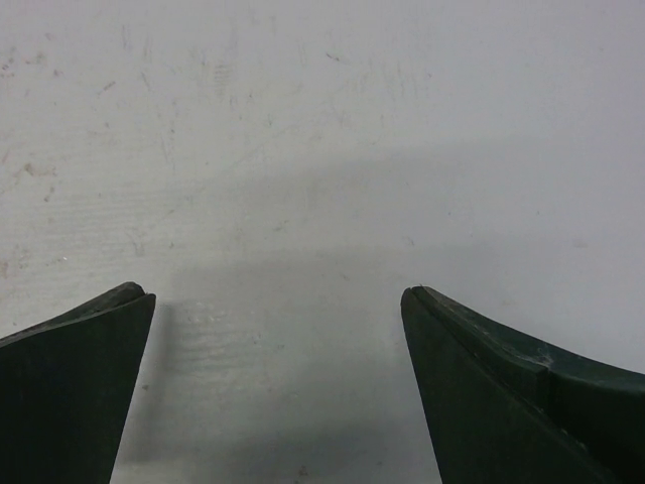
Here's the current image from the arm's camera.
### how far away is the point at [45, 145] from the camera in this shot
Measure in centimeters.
17.8 cm

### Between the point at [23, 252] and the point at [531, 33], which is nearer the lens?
the point at [23, 252]

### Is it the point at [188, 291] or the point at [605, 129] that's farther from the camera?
the point at [605, 129]

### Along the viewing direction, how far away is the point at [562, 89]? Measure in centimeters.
22.6 cm

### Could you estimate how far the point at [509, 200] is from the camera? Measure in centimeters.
20.1 cm

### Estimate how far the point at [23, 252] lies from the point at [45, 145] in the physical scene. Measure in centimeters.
4.8 cm

